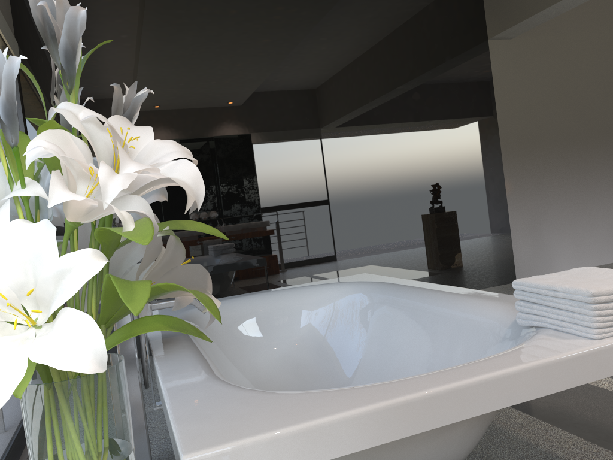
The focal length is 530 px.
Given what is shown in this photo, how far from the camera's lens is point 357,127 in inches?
179

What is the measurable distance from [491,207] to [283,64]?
2.34 m

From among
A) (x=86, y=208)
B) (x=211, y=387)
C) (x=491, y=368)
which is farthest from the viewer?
(x=211, y=387)

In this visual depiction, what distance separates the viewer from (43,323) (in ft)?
2.06

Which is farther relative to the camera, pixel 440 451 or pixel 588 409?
pixel 588 409

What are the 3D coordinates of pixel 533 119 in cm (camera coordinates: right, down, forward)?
(220, -102, 516)

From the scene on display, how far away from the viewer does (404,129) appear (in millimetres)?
4691

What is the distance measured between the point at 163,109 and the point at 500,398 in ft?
11.2

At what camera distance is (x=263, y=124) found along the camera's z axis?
426 cm

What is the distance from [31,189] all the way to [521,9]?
15.9 ft

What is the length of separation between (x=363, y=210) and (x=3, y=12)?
2.94 m

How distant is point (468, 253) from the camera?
16.0 feet

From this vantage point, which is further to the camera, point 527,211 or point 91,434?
point 527,211

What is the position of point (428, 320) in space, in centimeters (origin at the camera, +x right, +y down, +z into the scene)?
(51, 40, 224)

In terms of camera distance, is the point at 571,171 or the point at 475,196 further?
the point at 571,171

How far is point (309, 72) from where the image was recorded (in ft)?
14.4

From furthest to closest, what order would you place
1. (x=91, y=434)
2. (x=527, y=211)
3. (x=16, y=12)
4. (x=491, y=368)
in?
1. (x=527, y=211)
2. (x=16, y=12)
3. (x=491, y=368)
4. (x=91, y=434)

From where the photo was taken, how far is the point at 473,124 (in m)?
4.93

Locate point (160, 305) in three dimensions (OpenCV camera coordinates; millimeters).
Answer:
(-528, 290, 1915)

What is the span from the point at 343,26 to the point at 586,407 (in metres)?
3.49

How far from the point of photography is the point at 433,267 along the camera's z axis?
4758mm

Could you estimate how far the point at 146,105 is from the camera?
3963mm

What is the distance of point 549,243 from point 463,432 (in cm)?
425
